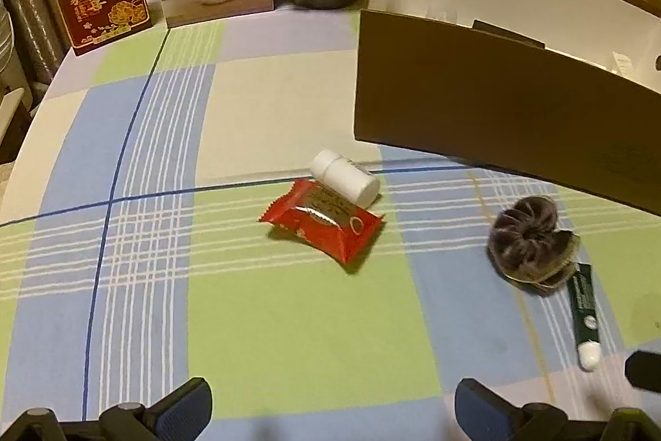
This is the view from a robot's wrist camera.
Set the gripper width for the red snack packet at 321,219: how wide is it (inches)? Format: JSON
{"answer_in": 1.4}
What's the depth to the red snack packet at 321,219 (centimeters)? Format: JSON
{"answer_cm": 26.1}
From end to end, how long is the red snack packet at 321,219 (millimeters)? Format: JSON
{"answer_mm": 65}
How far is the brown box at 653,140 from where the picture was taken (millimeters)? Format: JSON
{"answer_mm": 237}
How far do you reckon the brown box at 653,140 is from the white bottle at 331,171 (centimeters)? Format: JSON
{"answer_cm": 25.0}
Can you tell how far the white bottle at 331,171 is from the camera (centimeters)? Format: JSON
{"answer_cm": 28.5}
